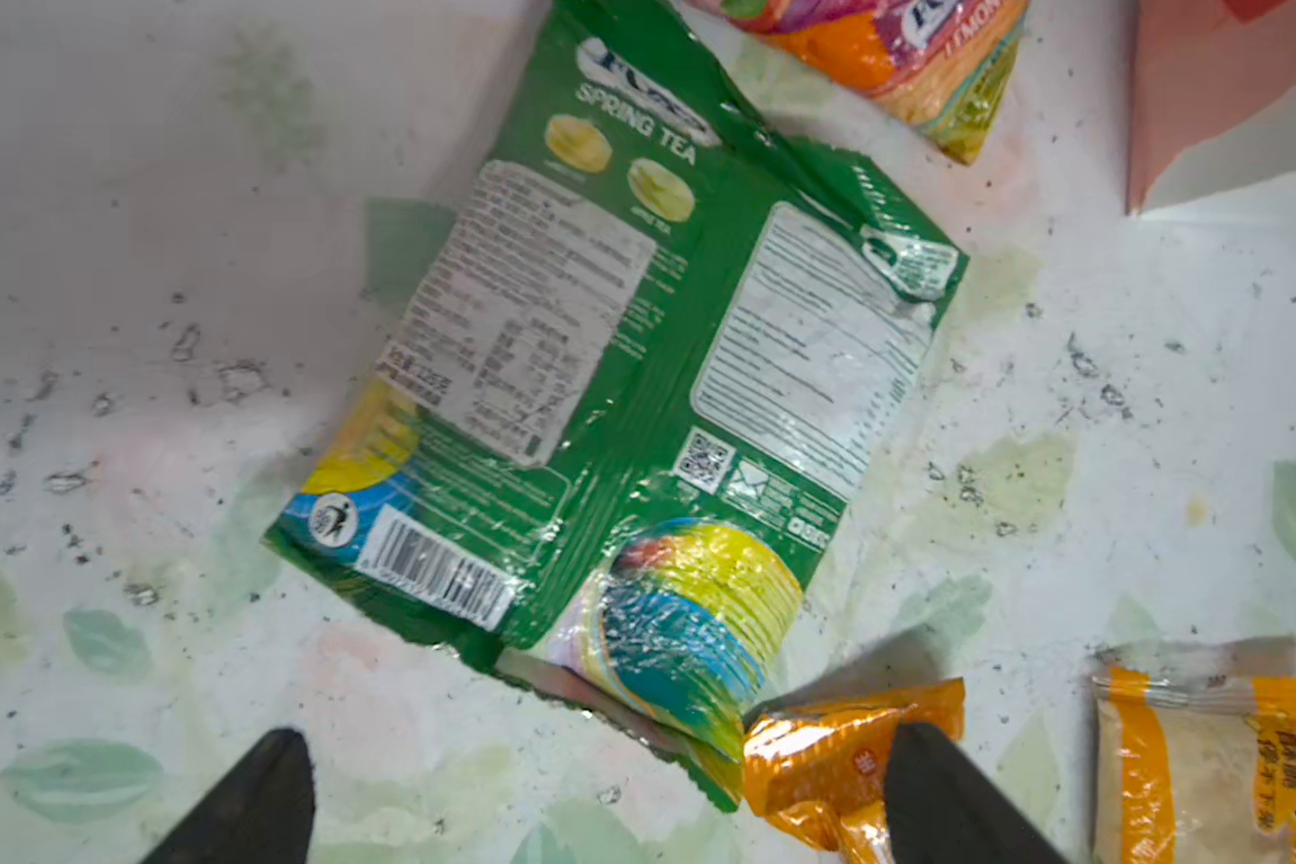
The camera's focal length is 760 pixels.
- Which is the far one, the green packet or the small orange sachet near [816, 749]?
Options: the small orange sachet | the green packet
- the small orange sachet
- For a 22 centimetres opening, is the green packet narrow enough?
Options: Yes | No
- Yes
